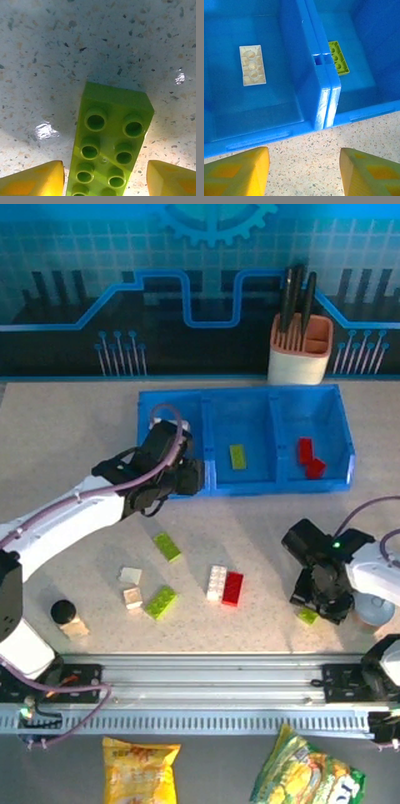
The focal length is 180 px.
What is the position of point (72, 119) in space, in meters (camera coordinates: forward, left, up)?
(0.100, 0.014, -0.012)

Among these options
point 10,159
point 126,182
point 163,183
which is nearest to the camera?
point 163,183

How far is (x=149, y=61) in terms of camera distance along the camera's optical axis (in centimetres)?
8.5

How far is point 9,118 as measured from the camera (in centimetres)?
10.1

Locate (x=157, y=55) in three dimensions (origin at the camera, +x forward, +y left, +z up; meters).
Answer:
(0.084, -0.028, 0.020)

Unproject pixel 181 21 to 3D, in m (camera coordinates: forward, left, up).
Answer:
(0.077, -0.036, 0.033)

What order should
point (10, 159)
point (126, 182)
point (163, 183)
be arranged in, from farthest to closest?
point (10, 159)
point (126, 182)
point (163, 183)

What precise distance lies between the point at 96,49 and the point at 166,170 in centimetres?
6.1

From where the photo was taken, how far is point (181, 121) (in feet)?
0.321

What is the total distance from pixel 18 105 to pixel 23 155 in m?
0.035

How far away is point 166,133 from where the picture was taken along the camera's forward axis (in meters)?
0.102

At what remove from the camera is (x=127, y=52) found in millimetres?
84

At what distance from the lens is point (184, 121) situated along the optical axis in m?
0.098

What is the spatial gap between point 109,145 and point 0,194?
0.046 metres

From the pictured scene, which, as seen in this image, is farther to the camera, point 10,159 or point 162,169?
point 10,159

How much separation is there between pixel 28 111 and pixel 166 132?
7.8 cm

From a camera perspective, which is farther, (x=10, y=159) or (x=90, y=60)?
(x=10, y=159)

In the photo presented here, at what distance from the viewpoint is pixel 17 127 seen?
10.4 cm

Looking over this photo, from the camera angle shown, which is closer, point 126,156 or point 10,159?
point 126,156

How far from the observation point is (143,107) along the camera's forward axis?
76 mm

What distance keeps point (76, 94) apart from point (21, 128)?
0.039 metres

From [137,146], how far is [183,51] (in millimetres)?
49

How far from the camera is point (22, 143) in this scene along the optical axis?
4.28 inches
